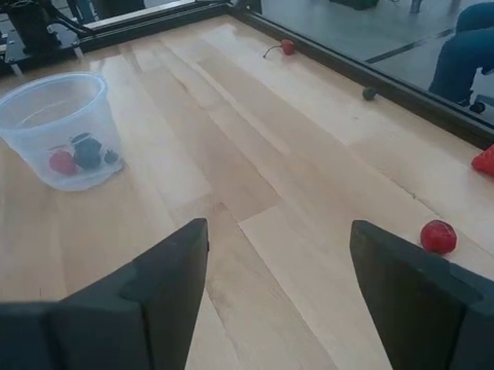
Left or right of the gripper: the red berry?

right

From the tips of the fingers, how far forward along the approach axis is the red berry, in centimetres? Just the number.

10.8

